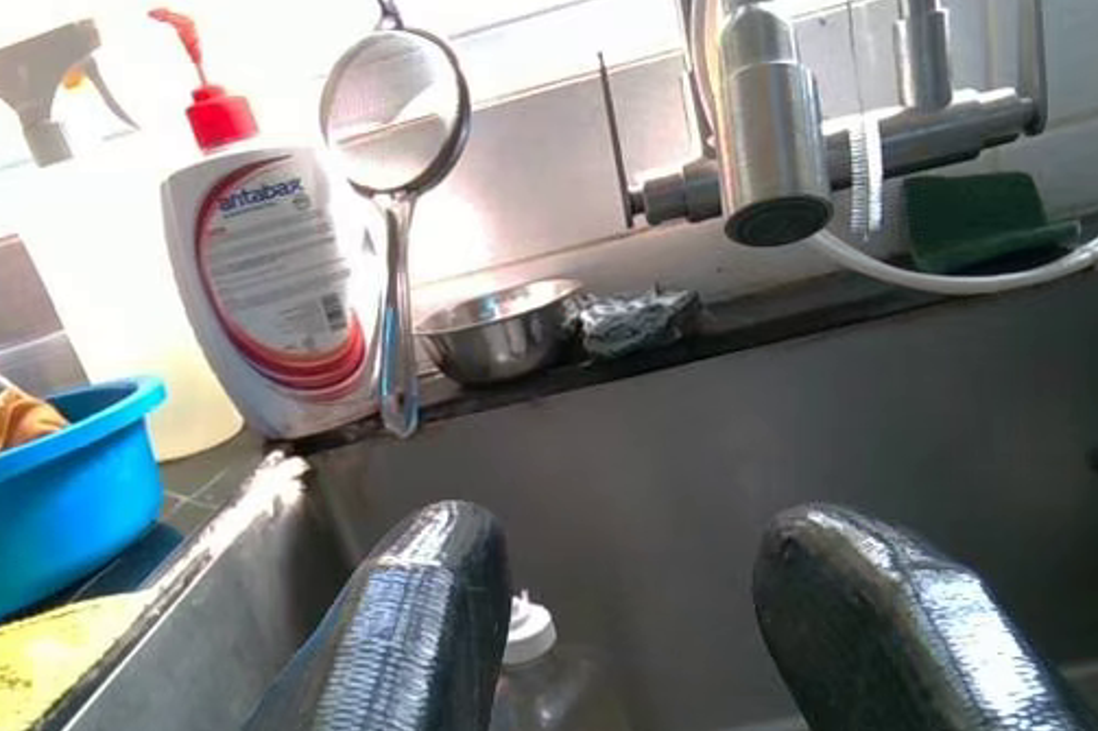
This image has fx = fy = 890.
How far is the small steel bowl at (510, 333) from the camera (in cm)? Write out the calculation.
Real span: about 6.8 cm
Endpoints: (433, 357), (566, 316)
Apparent span = sqrt((566 - 433)^2 + (357 - 316)^2) = 139 px
Distance from the camera = focal length * real span / apparent span = 890 * 6.8 / 139 = 43.5 cm
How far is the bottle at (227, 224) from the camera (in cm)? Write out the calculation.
Real span: about 8.0 cm
Endpoints: (166, 241), (332, 196)
Apparent span = sqrt((332 - 166)^2 + (241 - 196)^2) = 172 px
Distance from the camera = focal length * real span / apparent span = 890 * 8.0 / 172 = 41.4 cm
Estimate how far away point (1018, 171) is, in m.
0.450
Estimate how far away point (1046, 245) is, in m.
0.404
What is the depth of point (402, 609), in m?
0.070
